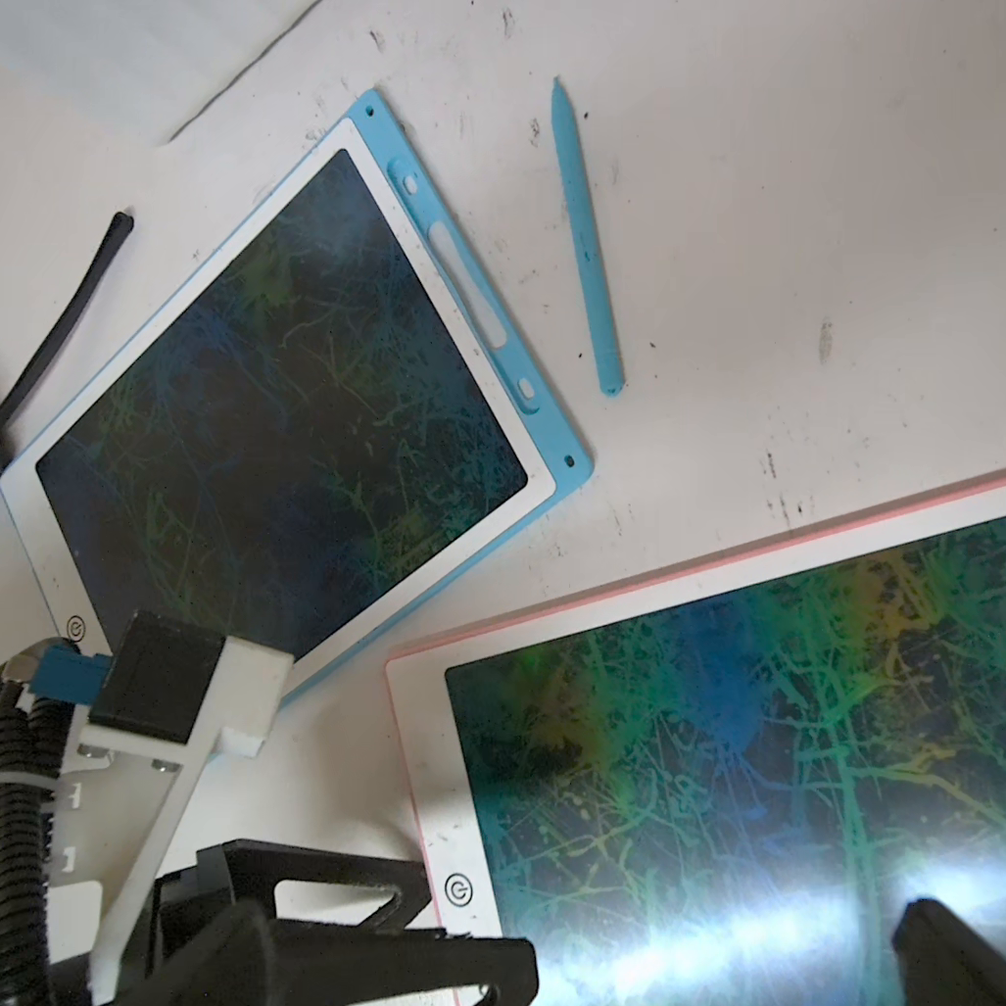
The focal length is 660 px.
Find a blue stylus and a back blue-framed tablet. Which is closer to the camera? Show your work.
Blue stylus: pixel (576, 187), depth ≈ 25.3 cm
Back blue-framed tablet: pixel (321, 432), depth ≈ 29.0 cm
Depths: 25.3 < 29.0
Closer to the camera: blue stylus
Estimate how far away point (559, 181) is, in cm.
25.7
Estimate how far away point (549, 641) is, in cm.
25.9
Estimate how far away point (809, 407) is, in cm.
23.0
